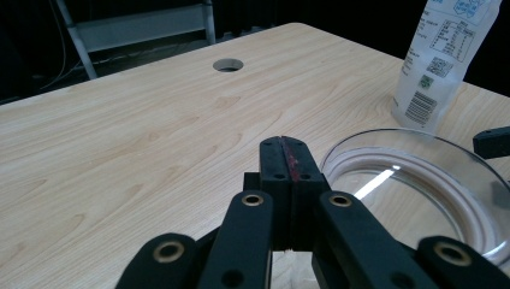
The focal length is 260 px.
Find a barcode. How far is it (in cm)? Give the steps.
Position in the image: (422, 105)
Edges: (414, 121), (427, 96)
Apparent size = √((427 - 414)² + (121 - 96)²) = 28 px
True size ≈ 3.0 cm
Distance = focal length × true size / apparent size = 260 × 3.0 / 28 = 27.9 cm
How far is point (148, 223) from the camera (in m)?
0.21
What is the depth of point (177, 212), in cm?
22.2
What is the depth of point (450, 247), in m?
0.06
